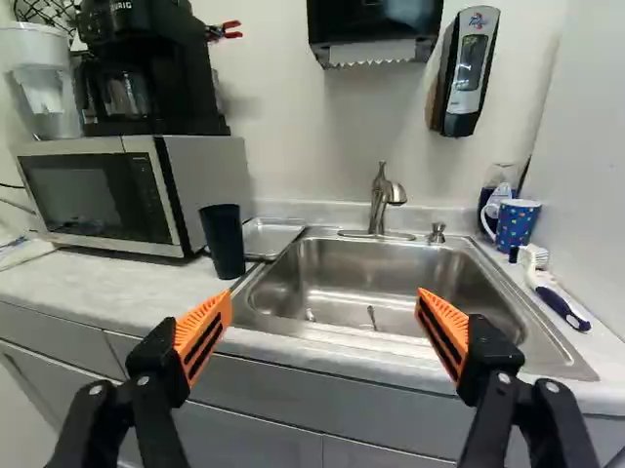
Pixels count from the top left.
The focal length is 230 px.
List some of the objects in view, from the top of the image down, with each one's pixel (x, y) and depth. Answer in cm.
1. paper towel dispenser: [342, 33], 51.5 cm
2. black coffee maker: [145, 68], 58.1 cm
3. dish soap bottle: [504, 175], 66.4 cm
4. metal faucet: [384, 192], 66.4 cm
5. silver microwave: [141, 194], 54.2 cm
6. blue patterned mug: [518, 217], 60.0 cm
7. black cup: [222, 224], 49.1 cm
8. metal tray: [265, 239], 78.3 cm
9. dish brush: [534, 258], 54.5 cm
10. stainless steel sink: [327, 287], 81.3 cm

